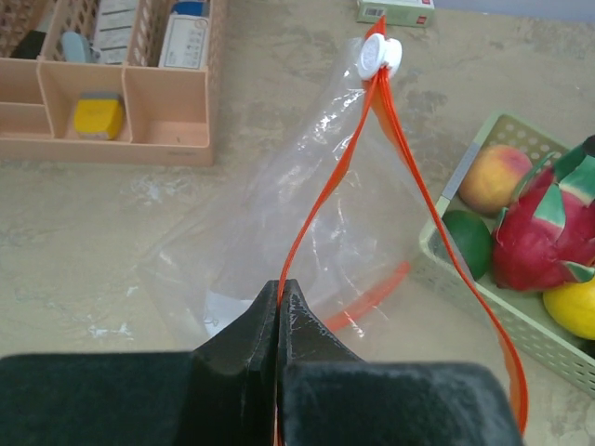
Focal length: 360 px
1. What's the as-the-crow-flies distance from point x=165, y=243 to point x=442, y=256 in mm?
roughly 286 mm
2. For point x=290, y=321 and point x=70, y=253, which is farther from the camera?
Point x=70, y=253 is further.
3. Distance from camera to point x=170, y=315: does it exceed 210 mm?
Yep
